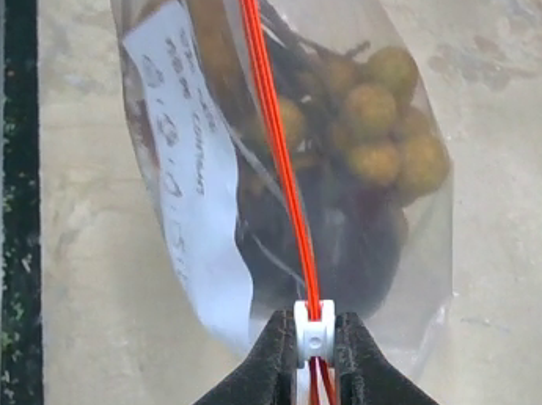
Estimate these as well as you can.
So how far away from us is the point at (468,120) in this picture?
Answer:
419 mm
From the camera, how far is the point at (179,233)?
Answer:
193 mm
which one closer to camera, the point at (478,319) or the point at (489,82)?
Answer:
the point at (478,319)
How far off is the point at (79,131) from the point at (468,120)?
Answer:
276 mm
